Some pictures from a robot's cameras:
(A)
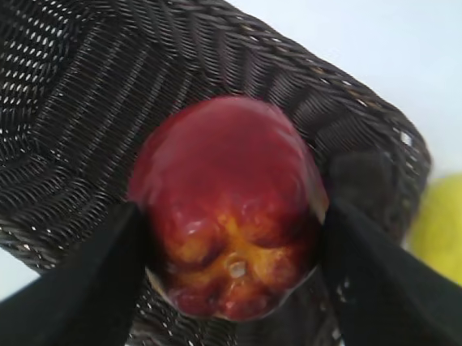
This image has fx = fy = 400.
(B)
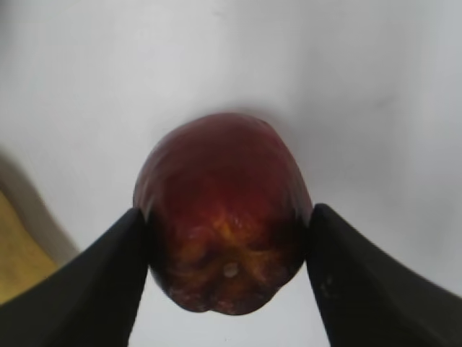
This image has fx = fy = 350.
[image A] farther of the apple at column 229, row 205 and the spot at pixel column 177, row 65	spot at pixel column 177, row 65
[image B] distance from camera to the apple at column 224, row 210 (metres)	0.098
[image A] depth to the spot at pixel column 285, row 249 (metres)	0.104
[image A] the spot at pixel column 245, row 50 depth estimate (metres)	0.237
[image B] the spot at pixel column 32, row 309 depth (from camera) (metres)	0.065
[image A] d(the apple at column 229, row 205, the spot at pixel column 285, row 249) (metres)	0.020
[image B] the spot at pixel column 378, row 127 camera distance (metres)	0.159
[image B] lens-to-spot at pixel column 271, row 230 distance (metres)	0.101
